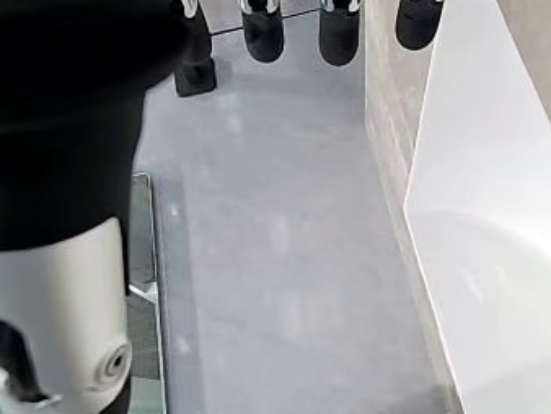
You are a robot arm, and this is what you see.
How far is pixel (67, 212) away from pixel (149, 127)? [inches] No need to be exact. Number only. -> 30
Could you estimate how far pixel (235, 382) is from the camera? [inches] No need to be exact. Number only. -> 24
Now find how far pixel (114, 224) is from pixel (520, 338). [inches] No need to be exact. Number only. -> 17
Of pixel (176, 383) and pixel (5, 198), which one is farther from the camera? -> pixel (176, 383)
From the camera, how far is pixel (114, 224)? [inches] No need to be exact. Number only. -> 3
